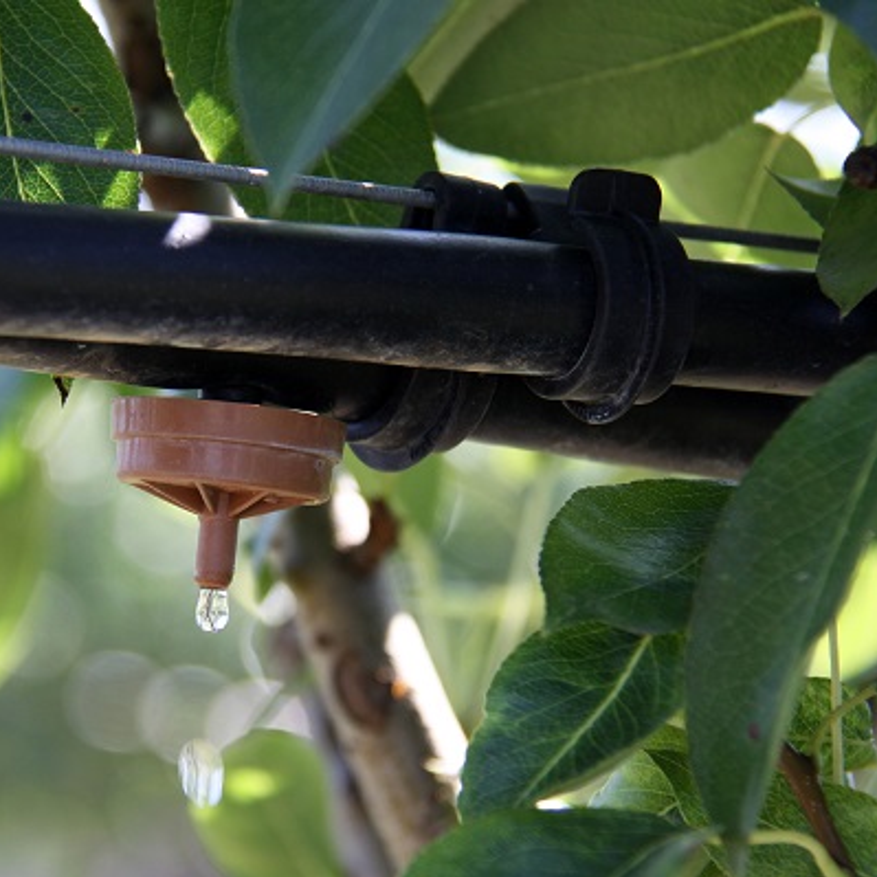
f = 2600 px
Along the camera's viewing axis, the leaf stem located at 834,706 is thirty-six centimetres out.
Measured from the camera, the black clamp located at 616,328 is thirty-two centimetres away.
A straight line from the leaf stem located at 834,706 to pixel 708,456 would be four centimetres long.
The picture puts the black pipe fitting located at 625,300 at a depth of thirty-two centimetres.
The depth of the sunlit leaf located at 792,570 is twenty-nine centimetres.
The real-world distance between the black pipe fitting located at 625,300 and the brown drip emitter located at 225,471 is approximately six centimetres.
Relative to the camera, the brown drip emitter sits at a depth of thirty-three centimetres.
